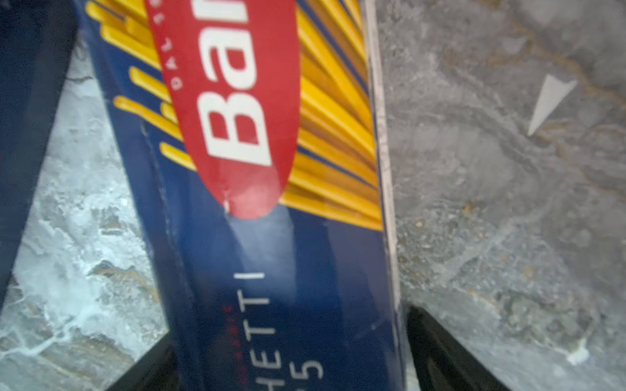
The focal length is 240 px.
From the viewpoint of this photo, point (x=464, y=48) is 8.0 centimetres away.
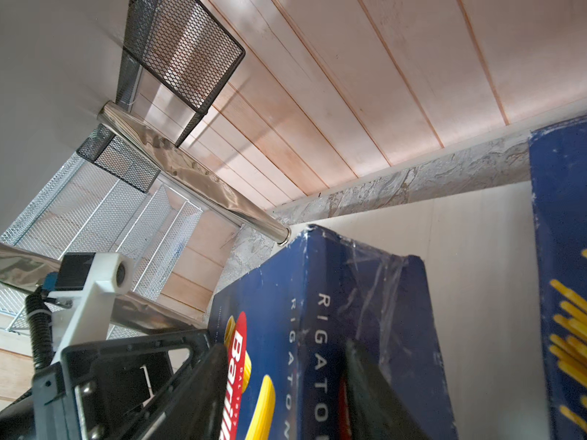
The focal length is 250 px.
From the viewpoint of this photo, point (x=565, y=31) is 23.0 centimetres away.
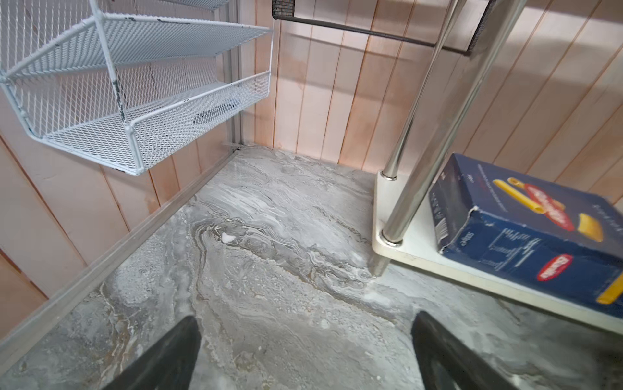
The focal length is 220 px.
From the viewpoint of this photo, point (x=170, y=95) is 35.8 centimetres away.
